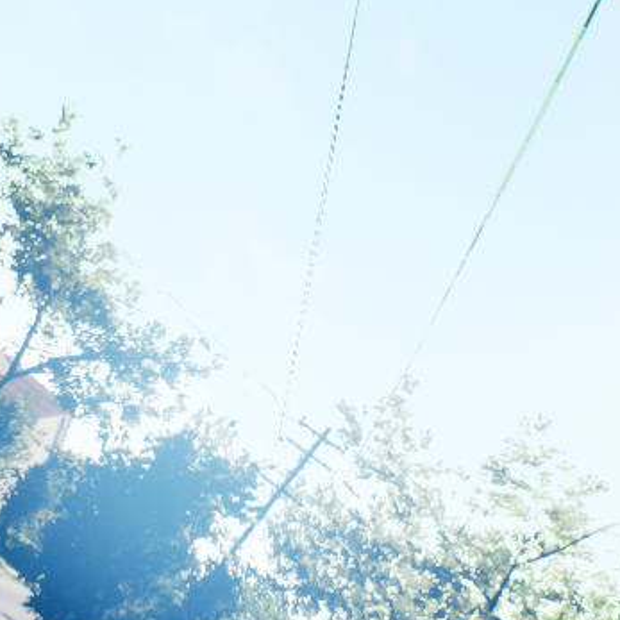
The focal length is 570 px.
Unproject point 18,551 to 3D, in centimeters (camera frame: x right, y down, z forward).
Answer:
(-2049, 1702, 3643)

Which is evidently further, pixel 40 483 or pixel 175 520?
pixel 40 483

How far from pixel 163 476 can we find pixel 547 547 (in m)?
14.7

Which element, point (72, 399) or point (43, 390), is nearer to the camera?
point (72, 399)

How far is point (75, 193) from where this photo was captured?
100 feet

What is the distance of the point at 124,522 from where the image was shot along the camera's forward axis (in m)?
8.43

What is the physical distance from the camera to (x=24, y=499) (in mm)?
26697

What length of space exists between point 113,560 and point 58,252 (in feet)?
88.2

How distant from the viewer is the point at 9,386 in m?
49.8

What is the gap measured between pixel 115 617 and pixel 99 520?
5.65ft

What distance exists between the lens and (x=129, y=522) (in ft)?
27.9

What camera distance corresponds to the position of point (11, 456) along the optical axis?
21.8 m

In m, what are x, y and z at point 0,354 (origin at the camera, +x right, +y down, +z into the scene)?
(-29.15, 4.43, 50.94)

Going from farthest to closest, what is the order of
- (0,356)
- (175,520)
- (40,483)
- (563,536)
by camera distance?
(0,356) → (40,483) → (563,536) → (175,520)

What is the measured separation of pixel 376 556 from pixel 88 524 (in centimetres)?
1314

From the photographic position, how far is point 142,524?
8615 millimetres

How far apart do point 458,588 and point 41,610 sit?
1425 cm

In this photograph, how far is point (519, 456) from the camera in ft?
57.2

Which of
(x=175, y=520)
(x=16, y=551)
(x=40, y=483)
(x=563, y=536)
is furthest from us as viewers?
(x=16, y=551)

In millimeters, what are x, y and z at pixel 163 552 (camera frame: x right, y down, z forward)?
(-2425, 4024, 8747)

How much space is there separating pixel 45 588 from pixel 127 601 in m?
1.78

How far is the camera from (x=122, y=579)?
7.96 metres

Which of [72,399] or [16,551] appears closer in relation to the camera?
[72,399]
